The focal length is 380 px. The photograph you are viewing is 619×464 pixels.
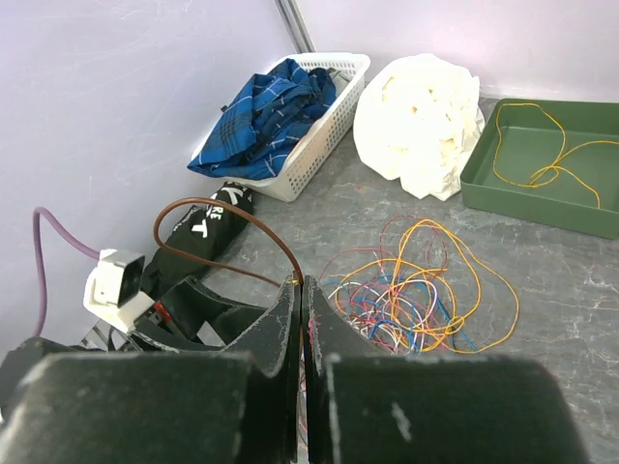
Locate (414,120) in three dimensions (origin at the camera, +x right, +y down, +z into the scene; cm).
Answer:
(17.8, -18.8, 62.9)

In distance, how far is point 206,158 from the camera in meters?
0.62

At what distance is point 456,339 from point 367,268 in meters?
0.17

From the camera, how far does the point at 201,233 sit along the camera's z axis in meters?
0.69

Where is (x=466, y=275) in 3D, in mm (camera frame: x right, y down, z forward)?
(219, 59, 520)

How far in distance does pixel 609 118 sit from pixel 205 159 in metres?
0.61

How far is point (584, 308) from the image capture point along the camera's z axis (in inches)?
17.44

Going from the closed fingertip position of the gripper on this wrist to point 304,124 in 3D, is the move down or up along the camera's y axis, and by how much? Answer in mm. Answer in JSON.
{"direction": "up", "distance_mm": 205}

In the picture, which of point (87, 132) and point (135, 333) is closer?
point (135, 333)

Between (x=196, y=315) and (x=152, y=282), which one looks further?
(x=152, y=282)

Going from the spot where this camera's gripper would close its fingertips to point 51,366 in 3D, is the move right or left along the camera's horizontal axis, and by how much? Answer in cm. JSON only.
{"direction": "left", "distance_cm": 2.2}

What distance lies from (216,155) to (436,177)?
1.164 feet

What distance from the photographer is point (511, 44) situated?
0.62 meters

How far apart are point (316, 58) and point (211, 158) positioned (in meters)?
0.35

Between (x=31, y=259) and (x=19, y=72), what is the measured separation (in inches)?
11.61

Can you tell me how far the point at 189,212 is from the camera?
795 mm

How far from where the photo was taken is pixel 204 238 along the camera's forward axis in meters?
0.69

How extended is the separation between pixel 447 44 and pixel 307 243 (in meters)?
0.45

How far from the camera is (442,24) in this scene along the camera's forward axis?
0.66 m

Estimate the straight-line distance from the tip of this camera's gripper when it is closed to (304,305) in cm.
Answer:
3.7

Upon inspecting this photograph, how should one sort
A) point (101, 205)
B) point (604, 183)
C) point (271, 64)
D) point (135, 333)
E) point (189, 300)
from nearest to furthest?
point (135, 333) < point (189, 300) < point (604, 183) < point (101, 205) < point (271, 64)

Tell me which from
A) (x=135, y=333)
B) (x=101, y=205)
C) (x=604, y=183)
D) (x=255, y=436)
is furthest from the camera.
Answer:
(x=101, y=205)

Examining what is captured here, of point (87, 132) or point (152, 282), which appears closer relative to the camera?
point (87, 132)

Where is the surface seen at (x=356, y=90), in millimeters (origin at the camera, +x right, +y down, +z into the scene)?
(92, -268, 709)

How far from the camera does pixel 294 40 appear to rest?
884 millimetres

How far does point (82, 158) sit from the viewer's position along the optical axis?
0.64 m

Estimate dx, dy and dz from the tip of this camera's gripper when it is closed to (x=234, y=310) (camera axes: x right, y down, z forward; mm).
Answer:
(-73, 59, 239)
